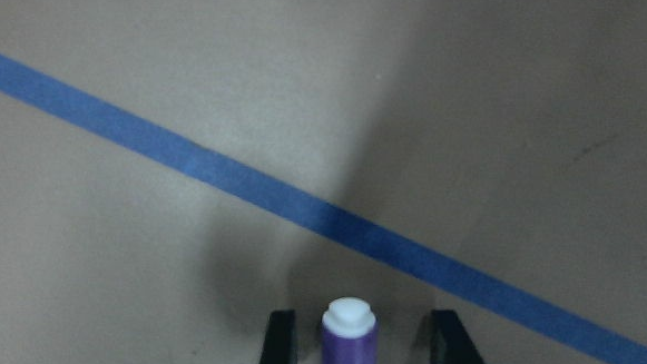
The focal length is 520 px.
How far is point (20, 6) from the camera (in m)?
0.14
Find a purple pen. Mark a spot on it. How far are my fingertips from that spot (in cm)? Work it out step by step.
Where the fingertips would meet: at (362, 340), depth ≈ 16.0 cm
Purple pen: at (347, 321), depth ≈ 14.6 cm
Ahead = object depth - fingertip depth = 14.6 - 16.0 = -1.4 cm
Right of the fingertips ≈ -0.5 cm
Down from the fingertips ≈ -1.1 cm
Distance = √(ahead² + right² + down²) = √((-1.4)² + (-0.5)² + (-1.1)²) = 1.8 cm
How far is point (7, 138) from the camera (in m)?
0.15
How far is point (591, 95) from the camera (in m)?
0.14
